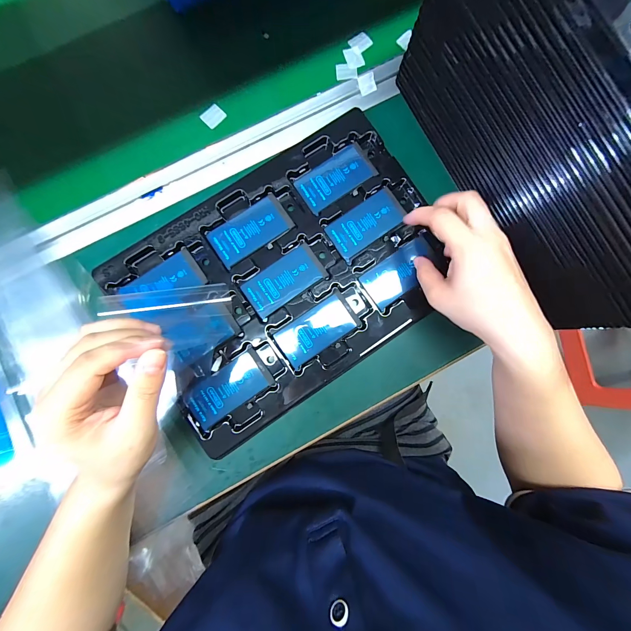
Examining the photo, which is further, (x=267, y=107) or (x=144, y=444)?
(x=267, y=107)

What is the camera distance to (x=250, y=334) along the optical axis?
0.29 metres

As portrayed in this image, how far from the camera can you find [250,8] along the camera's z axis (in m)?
0.36

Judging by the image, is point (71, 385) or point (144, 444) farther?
point (144, 444)

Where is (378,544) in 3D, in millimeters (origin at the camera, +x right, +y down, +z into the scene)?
(45, 162, 199)

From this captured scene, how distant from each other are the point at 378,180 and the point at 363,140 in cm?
4.7

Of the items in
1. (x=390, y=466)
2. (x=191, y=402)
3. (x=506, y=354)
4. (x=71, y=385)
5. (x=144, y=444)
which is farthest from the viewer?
(x=390, y=466)

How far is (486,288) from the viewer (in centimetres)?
22.5

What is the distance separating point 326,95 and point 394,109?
0.265 ft

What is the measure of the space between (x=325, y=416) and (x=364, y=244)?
191mm

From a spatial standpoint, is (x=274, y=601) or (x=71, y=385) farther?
(x=274, y=601)

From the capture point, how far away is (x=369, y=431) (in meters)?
0.40

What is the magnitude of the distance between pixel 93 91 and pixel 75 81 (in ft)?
0.07

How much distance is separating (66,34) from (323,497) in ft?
2.02

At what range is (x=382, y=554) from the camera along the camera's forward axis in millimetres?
193

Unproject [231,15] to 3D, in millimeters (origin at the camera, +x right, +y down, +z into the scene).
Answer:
(-107, -381, 357)

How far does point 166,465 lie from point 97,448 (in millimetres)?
129

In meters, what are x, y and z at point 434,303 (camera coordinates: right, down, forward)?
(0.109, -0.011, 0.258)

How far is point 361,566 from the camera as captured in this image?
190 mm

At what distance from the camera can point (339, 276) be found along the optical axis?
0.967 feet

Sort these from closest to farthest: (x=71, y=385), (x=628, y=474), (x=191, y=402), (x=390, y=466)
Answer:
(x=71, y=385), (x=191, y=402), (x=390, y=466), (x=628, y=474)

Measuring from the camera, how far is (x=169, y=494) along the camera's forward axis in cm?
28.7

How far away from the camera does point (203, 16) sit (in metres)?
0.34
